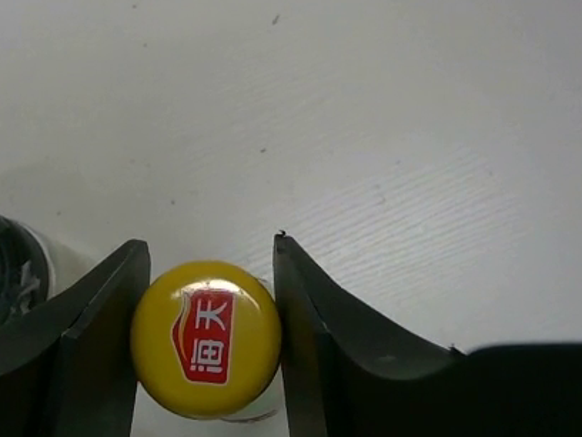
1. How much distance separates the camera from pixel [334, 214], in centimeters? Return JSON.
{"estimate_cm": 32.0}
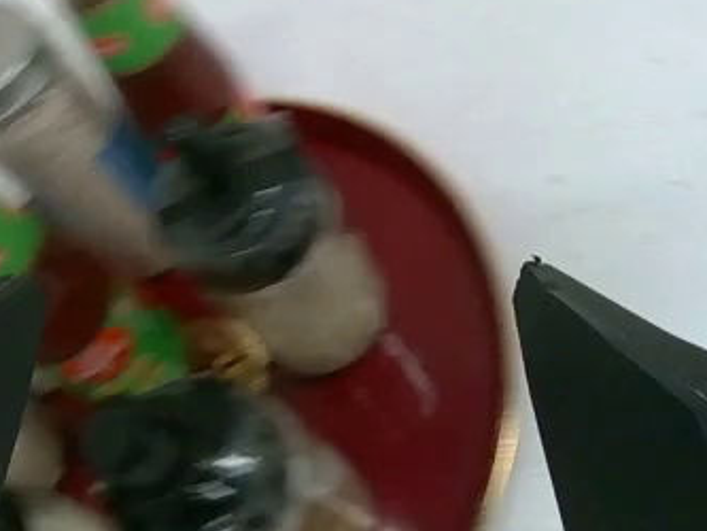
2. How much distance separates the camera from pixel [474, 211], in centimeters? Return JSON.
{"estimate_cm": 39.5}
